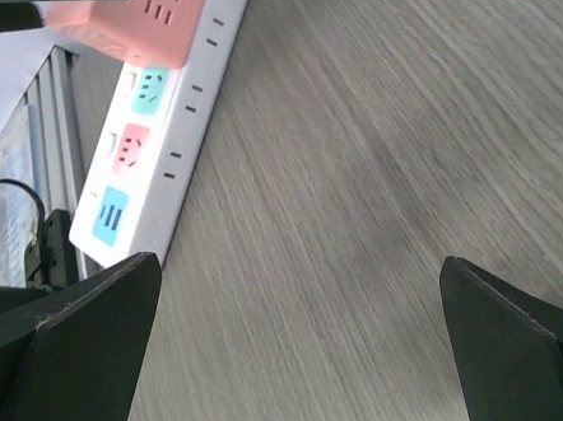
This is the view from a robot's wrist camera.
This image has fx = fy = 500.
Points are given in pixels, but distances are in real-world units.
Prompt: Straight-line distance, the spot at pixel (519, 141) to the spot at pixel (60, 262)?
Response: Straight line: 34.5 cm.

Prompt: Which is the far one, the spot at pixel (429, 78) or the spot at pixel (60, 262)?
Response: Looks like the spot at pixel (60, 262).

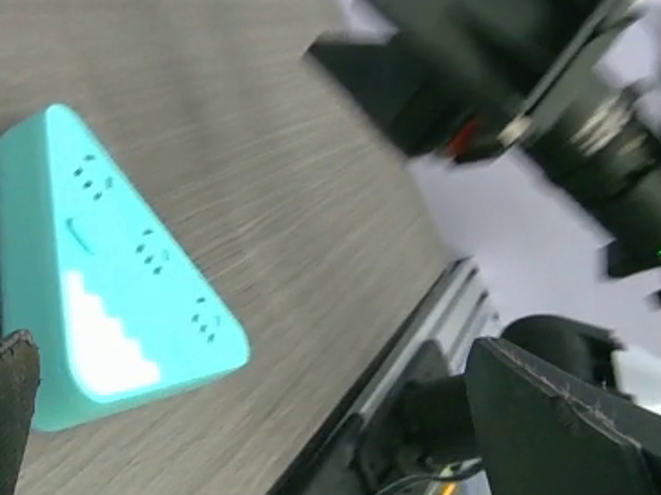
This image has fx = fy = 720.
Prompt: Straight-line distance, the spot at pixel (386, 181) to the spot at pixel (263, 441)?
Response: Straight line: 35.3 cm.

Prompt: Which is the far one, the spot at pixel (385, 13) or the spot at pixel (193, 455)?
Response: Looks like the spot at pixel (193, 455).

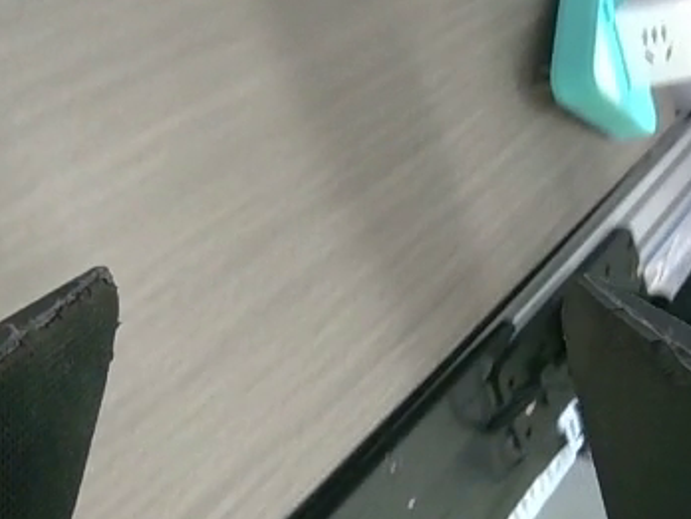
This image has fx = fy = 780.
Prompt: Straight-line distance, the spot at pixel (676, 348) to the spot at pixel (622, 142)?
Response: Straight line: 55.4 cm.

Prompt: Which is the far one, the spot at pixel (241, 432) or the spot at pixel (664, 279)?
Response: Looks like the spot at pixel (664, 279).

